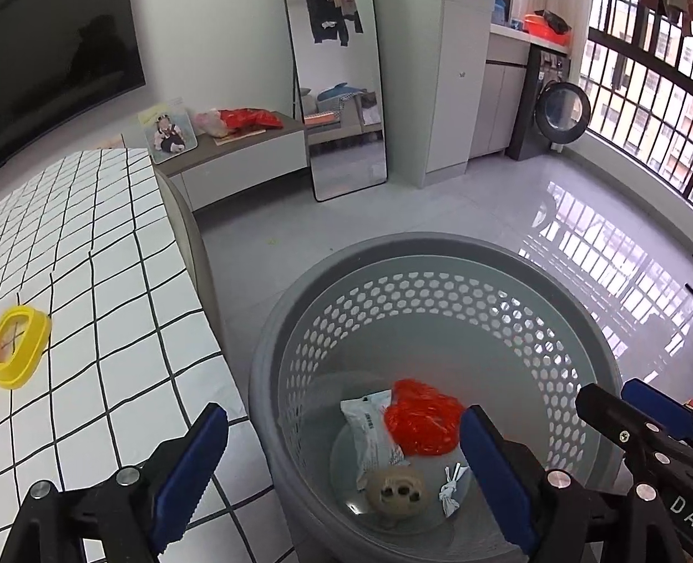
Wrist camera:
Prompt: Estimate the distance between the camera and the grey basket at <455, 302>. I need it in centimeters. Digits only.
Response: 31.9

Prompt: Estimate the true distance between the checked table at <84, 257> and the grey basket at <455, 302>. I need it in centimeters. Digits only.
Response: 35.2

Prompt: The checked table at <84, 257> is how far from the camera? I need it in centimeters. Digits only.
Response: 23.8

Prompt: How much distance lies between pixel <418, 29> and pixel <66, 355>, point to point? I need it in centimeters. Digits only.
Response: 157.6

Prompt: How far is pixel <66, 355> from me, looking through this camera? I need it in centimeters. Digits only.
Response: 16.9

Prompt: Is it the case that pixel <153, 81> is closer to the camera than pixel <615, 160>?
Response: Yes.

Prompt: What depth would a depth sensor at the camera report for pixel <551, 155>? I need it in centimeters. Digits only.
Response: 219.3

